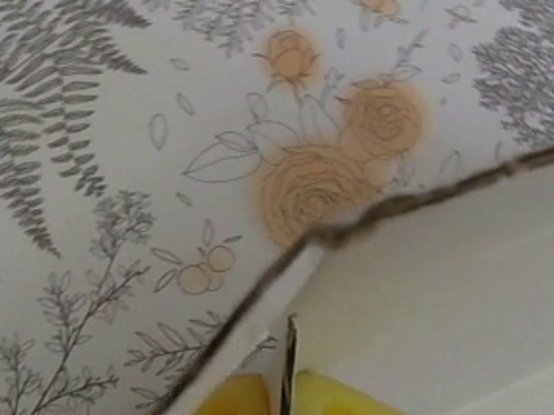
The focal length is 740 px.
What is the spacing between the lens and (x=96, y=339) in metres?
0.210

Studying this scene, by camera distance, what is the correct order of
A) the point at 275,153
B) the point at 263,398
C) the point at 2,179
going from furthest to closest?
the point at 275,153 → the point at 2,179 → the point at 263,398

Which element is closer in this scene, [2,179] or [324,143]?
[2,179]

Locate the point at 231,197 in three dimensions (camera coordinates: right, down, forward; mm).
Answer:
(-14, -4, 235)

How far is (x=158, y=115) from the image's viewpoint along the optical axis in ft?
0.786

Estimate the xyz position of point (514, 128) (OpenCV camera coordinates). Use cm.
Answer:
(8.7, -2.9, 27.0)

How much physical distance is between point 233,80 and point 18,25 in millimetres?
74

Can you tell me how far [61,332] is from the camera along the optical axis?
0.684ft

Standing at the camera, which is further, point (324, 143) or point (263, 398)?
point (324, 143)

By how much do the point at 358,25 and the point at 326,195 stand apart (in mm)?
71

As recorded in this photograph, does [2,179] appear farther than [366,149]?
No

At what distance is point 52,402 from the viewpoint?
0.201 metres

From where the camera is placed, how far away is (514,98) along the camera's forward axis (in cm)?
27.5

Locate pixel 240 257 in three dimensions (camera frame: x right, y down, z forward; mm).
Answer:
(-11, 15, 228)

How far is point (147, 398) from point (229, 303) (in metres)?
0.035

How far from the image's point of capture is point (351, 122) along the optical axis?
255mm

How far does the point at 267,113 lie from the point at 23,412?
118 mm

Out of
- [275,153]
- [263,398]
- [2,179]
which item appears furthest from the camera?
[275,153]

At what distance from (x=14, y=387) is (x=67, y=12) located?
123 millimetres

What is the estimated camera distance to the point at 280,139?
246 millimetres

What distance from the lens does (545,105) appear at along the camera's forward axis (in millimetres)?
277

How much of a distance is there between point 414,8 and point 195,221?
0.123 meters

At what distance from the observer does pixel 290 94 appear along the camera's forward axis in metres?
0.254
